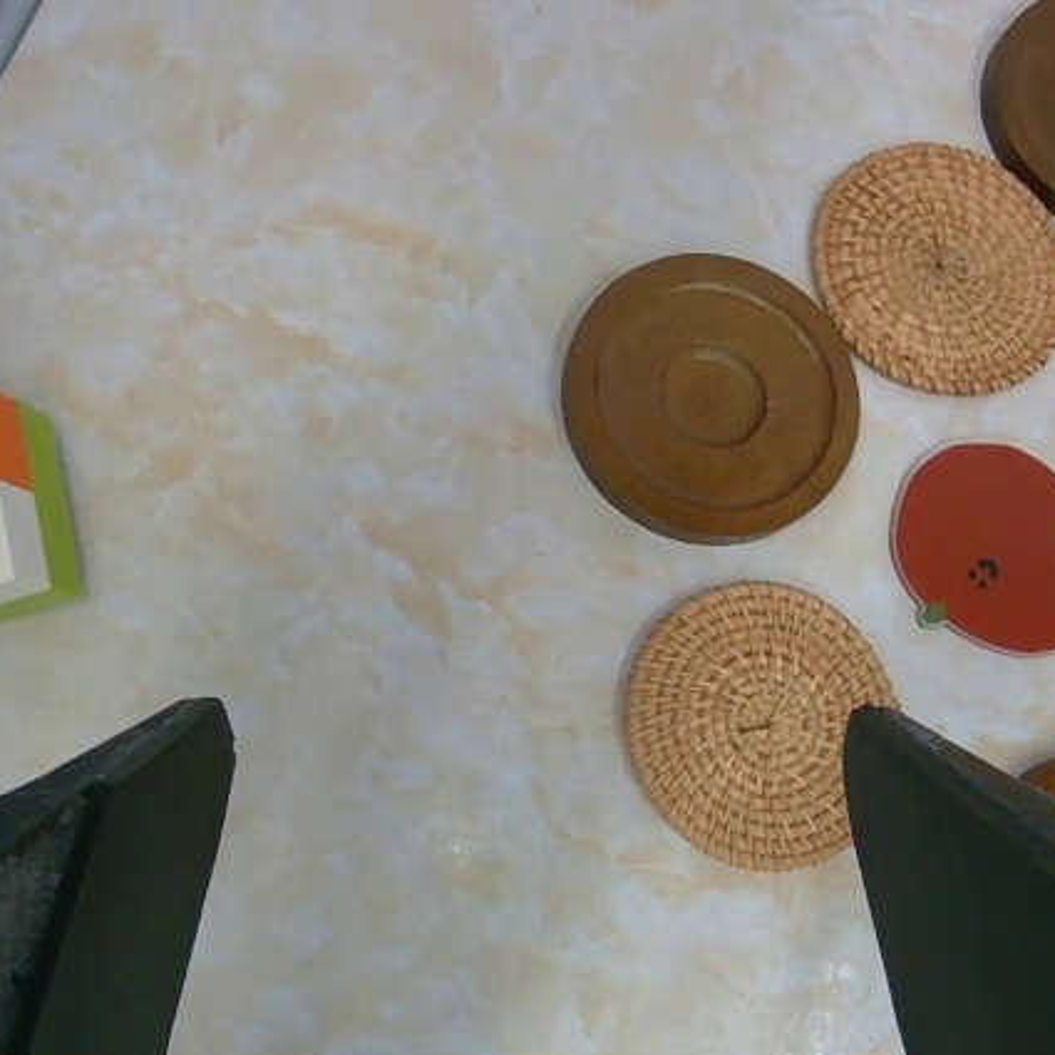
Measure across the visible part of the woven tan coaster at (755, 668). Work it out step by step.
True size ≈ 9.7 cm
Edges: (708, 853), (795, 589)
Size in the image = √((795 - 708)² + (853 - 589)²) = 278 px
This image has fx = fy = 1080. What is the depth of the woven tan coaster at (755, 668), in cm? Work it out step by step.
Depth = focal length × true size / size in the image = 1080 × 9.7 / 278 = 37.7 cm
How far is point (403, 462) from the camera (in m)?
0.38
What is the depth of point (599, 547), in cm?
38.1
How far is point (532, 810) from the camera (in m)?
0.36
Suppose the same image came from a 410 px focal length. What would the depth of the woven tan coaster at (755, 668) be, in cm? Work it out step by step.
Depth = focal length × true size / size in the image = 410 × 9.7 / 278 = 14.3 cm
